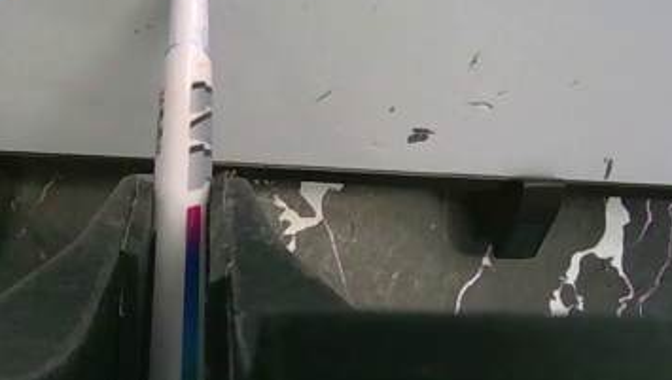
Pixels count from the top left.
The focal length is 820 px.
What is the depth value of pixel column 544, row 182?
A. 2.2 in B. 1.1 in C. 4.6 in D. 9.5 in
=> D
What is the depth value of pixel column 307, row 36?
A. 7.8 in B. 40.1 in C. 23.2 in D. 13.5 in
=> A
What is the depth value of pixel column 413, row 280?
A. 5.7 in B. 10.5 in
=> B
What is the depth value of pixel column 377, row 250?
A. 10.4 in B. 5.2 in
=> A
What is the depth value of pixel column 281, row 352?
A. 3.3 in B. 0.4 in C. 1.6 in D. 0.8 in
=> C
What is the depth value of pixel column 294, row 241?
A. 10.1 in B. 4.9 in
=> A
